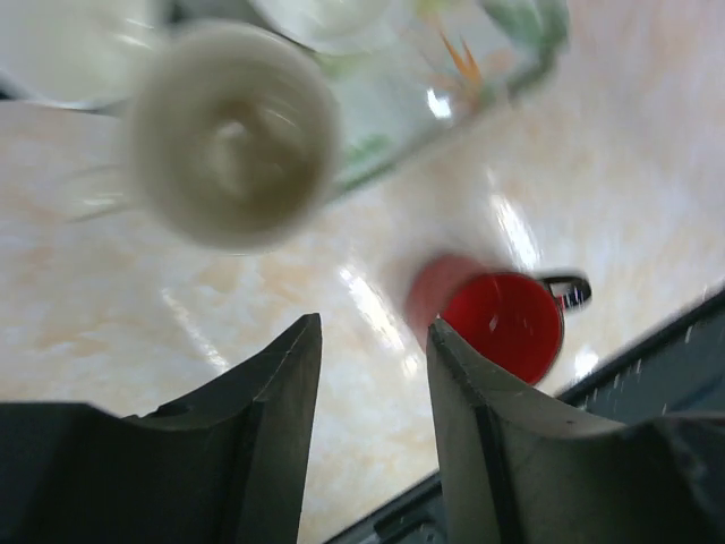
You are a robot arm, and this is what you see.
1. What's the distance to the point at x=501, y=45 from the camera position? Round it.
Its depth is about 32 cm.
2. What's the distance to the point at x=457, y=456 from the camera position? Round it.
Its depth is about 10 cm.
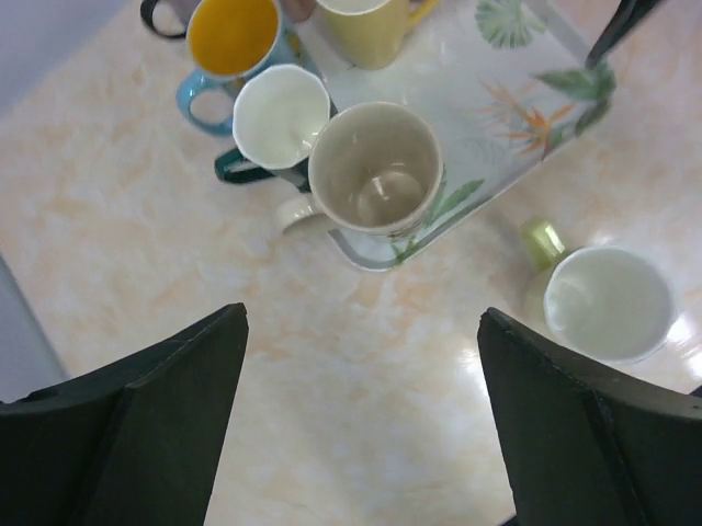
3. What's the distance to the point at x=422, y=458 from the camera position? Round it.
Its depth is about 40 cm.
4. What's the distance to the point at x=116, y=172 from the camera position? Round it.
Its depth is about 49 cm.
